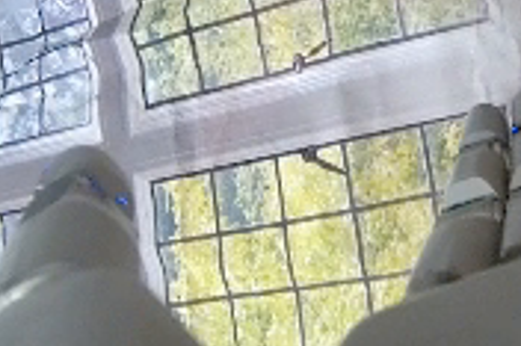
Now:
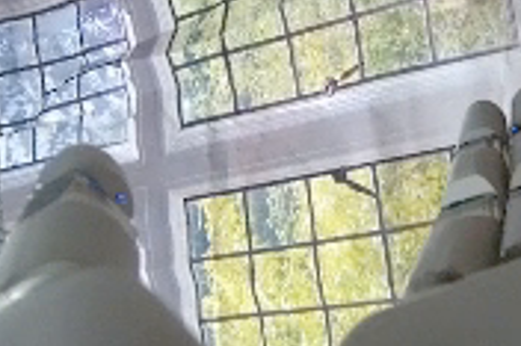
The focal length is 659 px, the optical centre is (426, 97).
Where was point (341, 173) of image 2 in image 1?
[310, 151]
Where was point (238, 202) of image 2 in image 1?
[205, 184]
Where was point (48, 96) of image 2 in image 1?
[9, 78]
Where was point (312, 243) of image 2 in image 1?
[282, 224]
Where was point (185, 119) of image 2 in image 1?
[149, 100]
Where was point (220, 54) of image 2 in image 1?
[184, 33]
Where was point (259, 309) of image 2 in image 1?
[228, 291]
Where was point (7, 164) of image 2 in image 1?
out of view
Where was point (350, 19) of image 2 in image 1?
out of view
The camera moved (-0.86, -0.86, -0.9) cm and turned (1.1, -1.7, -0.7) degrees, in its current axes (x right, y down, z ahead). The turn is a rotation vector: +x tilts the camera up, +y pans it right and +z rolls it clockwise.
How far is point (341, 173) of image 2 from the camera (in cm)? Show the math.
Match in image 1: (310, 151)
Lens distortion: small, but non-square pixels can throw off triangulation
Depth ≈ 57.5 cm
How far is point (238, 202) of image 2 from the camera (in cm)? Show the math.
Match in image 1: (205, 184)
Lens distortion: small, but non-square pixels can throw off triangulation
Depth ≈ 61.5 cm
